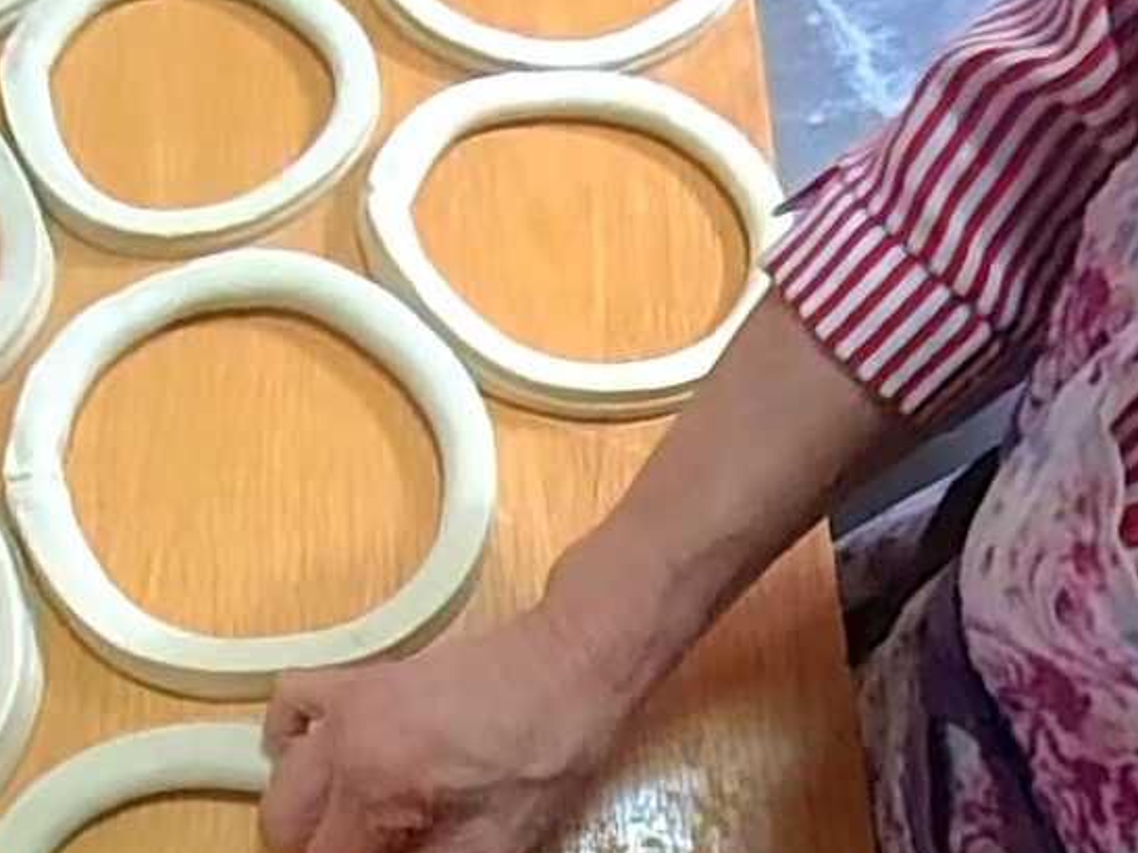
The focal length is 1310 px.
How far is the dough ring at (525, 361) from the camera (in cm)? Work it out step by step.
Endpoints: (360, 214), (778, 214)
Real span ≈ 18.2 cm
Apparent span = 778 - 360 = 418 px
Distance = focal length × real span / apparent span = 1310 × 18.2 / 418 = 57.0 cm
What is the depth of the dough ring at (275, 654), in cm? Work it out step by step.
Endpoints: (2, 472), (499, 472)
Real span ≈ 19.6 cm
Apparent span = 499 - 2 = 497 px
Distance = focal length × real span / apparent span = 1310 × 19.6 / 497 = 51.7 cm
